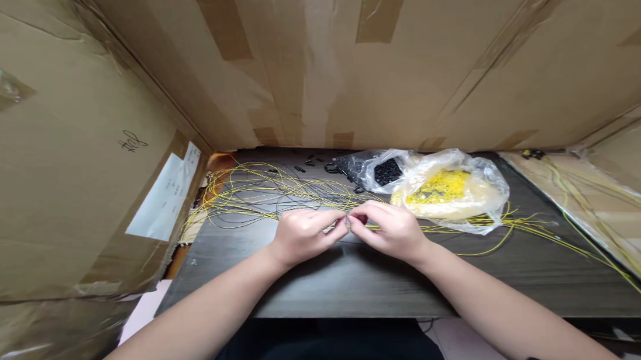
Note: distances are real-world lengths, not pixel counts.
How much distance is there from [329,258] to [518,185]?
1.720 feet

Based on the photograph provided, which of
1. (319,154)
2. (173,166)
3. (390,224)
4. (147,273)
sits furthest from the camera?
(319,154)

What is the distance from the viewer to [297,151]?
0.548m

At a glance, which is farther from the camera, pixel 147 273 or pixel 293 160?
pixel 293 160

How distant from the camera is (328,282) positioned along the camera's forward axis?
0.293 m

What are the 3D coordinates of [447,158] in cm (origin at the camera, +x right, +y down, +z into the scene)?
(28.2, -6.4, 41.2)

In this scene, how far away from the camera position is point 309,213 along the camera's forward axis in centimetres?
25.8

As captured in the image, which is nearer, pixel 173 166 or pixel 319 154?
pixel 173 166

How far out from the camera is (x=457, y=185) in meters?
0.436

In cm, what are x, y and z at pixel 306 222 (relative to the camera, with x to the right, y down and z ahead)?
(-1.8, 7.2, 23.6)

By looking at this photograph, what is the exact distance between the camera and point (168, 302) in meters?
0.283

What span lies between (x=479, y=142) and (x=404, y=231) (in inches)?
20.12

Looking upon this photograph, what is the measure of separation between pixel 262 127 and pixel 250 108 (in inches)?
2.73

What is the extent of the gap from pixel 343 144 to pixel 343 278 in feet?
1.376

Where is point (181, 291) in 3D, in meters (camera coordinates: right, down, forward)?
(-0.223, 0.236, 0.292)

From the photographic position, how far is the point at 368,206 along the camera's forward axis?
10.00 inches

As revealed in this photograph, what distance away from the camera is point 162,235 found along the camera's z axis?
1.078ft

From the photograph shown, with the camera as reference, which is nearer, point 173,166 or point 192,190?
point 173,166

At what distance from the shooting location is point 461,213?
1.180 ft

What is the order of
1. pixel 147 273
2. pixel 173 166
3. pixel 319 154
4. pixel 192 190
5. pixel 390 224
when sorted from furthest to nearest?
pixel 319 154
pixel 192 190
pixel 173 166
pixel 147 273
pixel 390 224

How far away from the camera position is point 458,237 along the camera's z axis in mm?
353

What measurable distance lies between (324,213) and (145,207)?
296mm

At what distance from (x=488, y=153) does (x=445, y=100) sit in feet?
0.997
